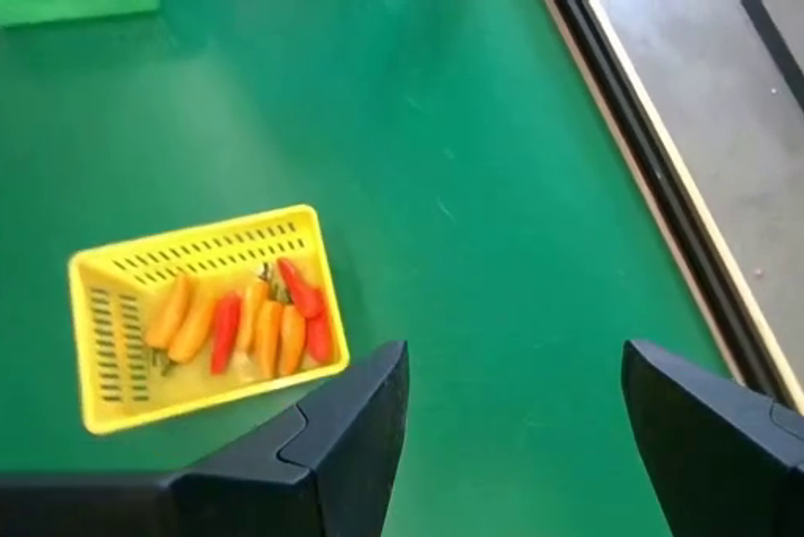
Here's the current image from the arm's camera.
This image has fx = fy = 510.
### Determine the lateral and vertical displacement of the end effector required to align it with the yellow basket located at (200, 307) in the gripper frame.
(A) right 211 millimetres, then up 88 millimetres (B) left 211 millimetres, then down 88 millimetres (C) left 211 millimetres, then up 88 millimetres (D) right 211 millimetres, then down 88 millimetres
B

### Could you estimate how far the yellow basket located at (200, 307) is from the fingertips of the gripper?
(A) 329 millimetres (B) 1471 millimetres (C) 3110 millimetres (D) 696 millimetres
A

